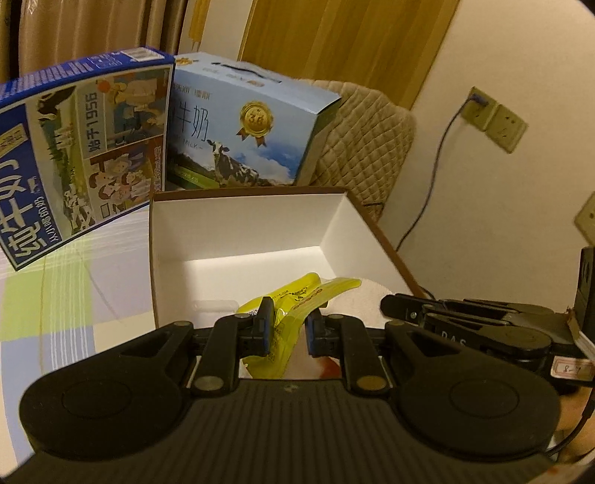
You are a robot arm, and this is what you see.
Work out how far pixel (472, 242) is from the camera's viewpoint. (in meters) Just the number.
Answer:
0.608
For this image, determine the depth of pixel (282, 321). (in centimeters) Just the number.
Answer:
13.5
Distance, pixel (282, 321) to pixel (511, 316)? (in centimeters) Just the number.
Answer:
16.2
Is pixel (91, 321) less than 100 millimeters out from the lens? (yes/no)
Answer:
no
